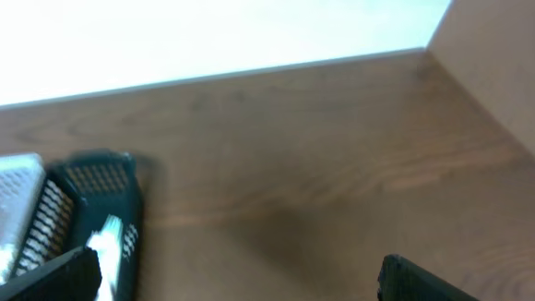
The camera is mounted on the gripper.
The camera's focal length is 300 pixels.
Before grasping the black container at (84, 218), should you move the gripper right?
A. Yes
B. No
B
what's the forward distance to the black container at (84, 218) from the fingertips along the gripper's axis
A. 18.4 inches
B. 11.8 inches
B
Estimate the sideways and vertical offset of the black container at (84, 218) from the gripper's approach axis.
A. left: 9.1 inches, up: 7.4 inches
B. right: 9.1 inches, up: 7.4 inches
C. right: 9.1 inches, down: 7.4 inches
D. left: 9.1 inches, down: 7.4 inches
D
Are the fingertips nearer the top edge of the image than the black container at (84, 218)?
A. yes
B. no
B
